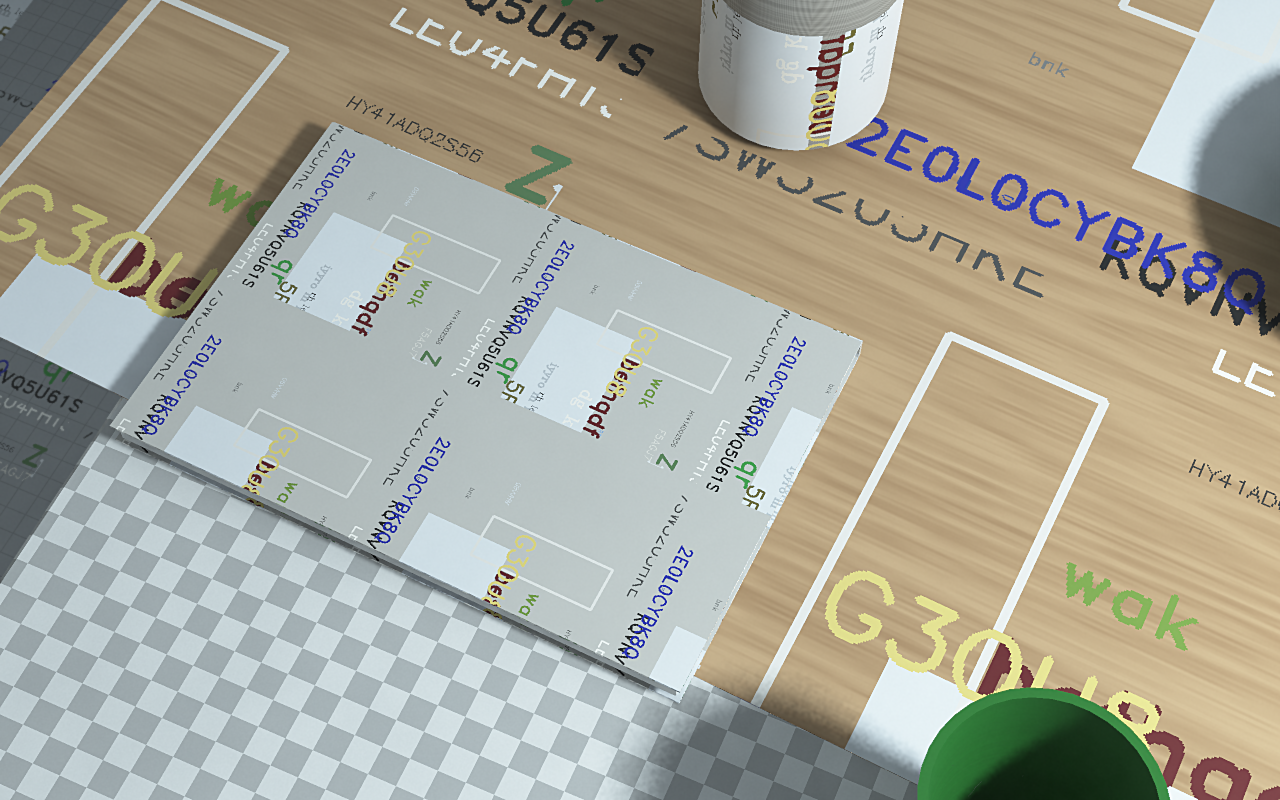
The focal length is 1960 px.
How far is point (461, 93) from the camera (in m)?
0.759
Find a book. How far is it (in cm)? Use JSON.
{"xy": [497, 404], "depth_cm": 67.6}
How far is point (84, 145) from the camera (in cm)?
74.4
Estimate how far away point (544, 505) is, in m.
0.657
